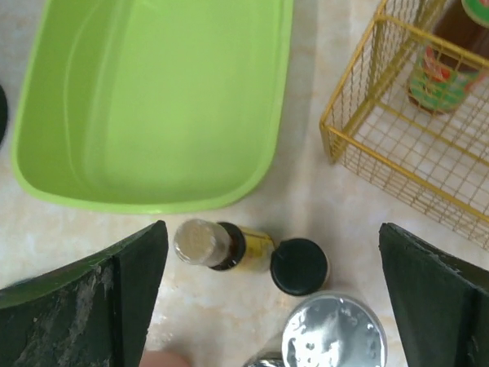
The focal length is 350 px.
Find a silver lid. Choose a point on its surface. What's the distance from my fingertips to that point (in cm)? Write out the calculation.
Where the fingertips would meet: at (272, 230), depth ~ 14.9 cm
Silver lid: at (333, 334), depth ~ 19.2 cm
Ahead = object depth - fingertip depth = 19.2 - 14.9 = 4.3 cm
Right of the fingertips ~ 3.2 cm
Down from the fingertips ~ 6.3 cm
Total distance = sqrt(ahead**2 + right**2 + down**2) = sqrt(4.3**2 + 3.2**2 + 6.3**2) = 8.3 cm
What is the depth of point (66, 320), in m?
0.078
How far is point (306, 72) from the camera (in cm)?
40.1
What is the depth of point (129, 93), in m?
0.435
